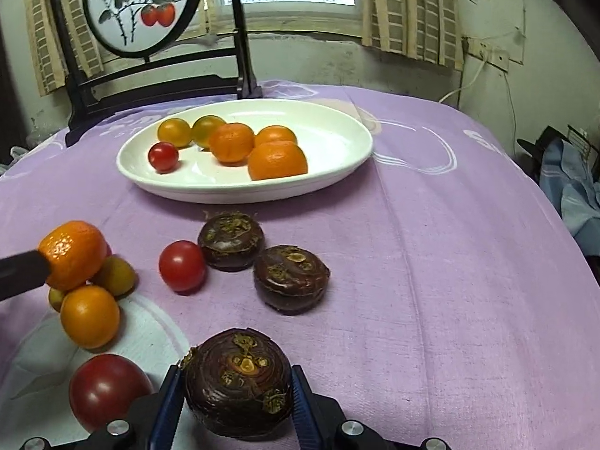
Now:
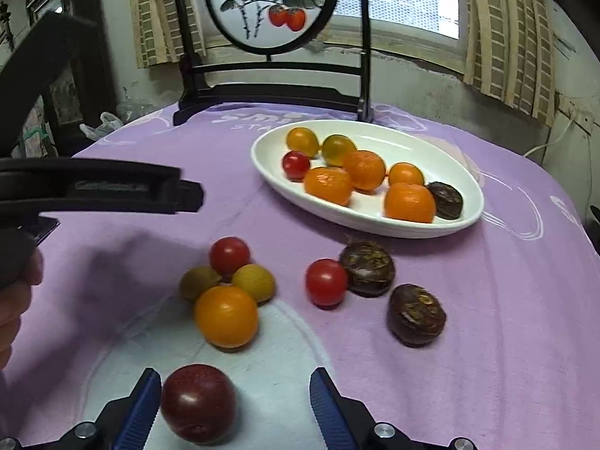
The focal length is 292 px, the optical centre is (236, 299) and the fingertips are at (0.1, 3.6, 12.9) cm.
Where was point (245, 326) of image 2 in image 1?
[104, 324]
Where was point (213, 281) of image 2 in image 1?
[74, 289]
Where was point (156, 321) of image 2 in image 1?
[37, 340]
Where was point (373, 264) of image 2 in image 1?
[233, 234]
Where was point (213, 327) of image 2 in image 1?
[75, 330]
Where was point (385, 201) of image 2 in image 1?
[249, 166]
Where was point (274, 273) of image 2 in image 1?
[136, 269]
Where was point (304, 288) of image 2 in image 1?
[161, 277]
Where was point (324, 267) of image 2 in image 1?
[175, 250]
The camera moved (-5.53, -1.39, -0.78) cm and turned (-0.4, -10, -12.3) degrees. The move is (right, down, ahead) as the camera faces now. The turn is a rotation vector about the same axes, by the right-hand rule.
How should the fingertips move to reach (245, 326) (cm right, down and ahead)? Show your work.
Match in image 1: (104, 324)
Lens distortion: too large to triangulate
Estimated depth ≈ 16.0 cm
Right of the camera = (x − centre x) × depth ÷ focal length = (245 − 236) × 16.0 ÷ 292 = 0.5 cm
Down from the camera = (y − centre y) × depth ÷ focal length = (326 − 299) × 16.0 ÷ 292 = 1.5 cm
From the fingertips = (right, down, depth) − fingertips = (0.5, 1.5, 16.0) − (0.1, 3.6, 12.9) = (0.4, -2.1, 3.1) cm
Between the fingers? no
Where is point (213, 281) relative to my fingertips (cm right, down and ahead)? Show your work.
Match in image 1: (74, 289)
Lens distortion: too large to triangulate
Estimated depth ≈ 18.8 cm
Right of the camera = (x − centre x) × depth ÷ focal length = (213 − 236) × 18.8 ÷ 292 = -1.5 cm
Down from the camera = (y − centre y) × depth ÷ focal length = (281 − 299) × 18.8 ÷ 292 = -1.2 cm
From the fingertips = (right, down, depth) − fingertips = (-1.5, -1.2, 18.8) − (0.1, 3.6, 12.9) = (-1.6, -4.8, 5.9) cm
Between the fingers? no
